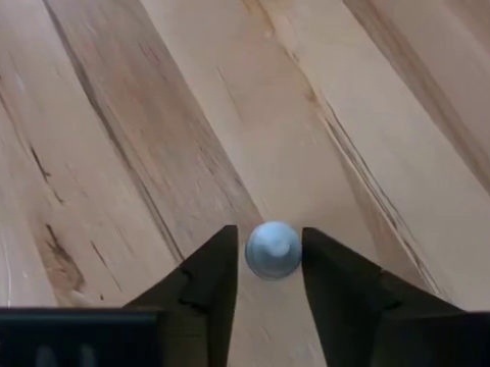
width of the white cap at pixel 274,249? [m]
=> 0.016 meters
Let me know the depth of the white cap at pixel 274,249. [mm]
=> 93 millimeters
